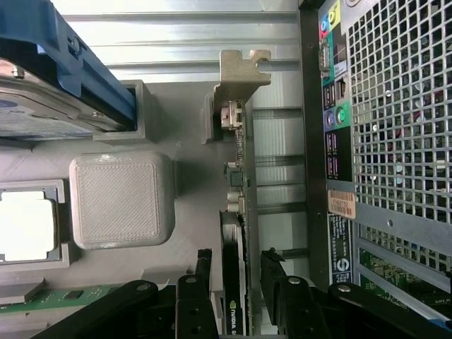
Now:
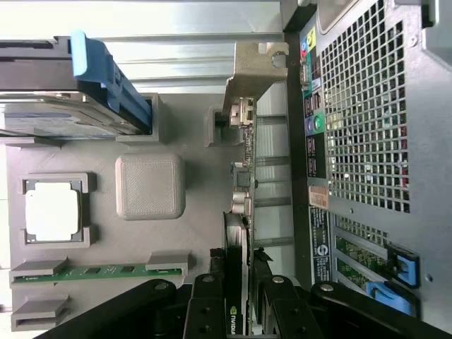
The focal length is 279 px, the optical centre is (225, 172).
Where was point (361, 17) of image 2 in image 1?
out of view
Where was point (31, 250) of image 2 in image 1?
[0, 272]
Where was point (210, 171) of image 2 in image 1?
[211, 173]
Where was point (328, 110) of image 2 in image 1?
[356, 99]
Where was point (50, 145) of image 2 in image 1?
[18, 148]
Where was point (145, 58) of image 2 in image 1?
[132, 41]
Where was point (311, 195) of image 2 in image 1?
[331, 201]
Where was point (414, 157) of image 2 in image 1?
out of view
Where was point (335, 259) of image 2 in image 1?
[357, 275]
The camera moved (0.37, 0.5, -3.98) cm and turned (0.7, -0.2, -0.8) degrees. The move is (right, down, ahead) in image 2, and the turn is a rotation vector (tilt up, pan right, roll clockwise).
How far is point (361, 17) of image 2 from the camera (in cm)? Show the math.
In image 1: out of view, so can't triangulate
Depth by eye ≈ 16.2 cm
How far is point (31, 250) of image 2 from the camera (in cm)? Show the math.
In image 1: (0, 272)
Lens distortion: small
Without the rotation = (0, 272) rotated by (-0.7, 0.2, 0.8) degrees = (-1, 272)
Parallax in x = -1 − 31 = -32 px
Pixels from centre = -1 − 225 = -226 px
Depth = (focal length × move right − pixels from centre × move ahead) ÷ parallax = (279 × 0.37 − (-226) × (-3.98)) ÷ (-32) = (103.23 − 899.48) ÷ (-32) = -796.25 ÷ (-32) = 24.9 cm
